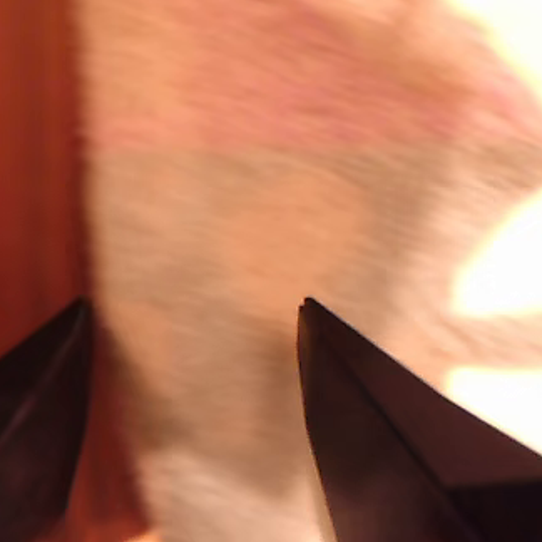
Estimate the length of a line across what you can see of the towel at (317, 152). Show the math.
Actual span ≈ 8.9 cm
Edges: (87, 205), (539, 102)
Apparent span = √((539 - 87)² + (205 - 102)²) = 464 px
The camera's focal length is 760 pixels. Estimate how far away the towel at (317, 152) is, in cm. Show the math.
Depth = focal length · actual span / apparent span = 760 · 8.9 / 464 = 14.6 cm
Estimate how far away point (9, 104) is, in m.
0.140
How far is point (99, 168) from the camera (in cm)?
14.3
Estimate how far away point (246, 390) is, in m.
0.147
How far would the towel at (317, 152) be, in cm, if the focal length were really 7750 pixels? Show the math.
Depth = focal length · actual span / apparent span = 7750 · 8.9 / 464 = 148.7 cm
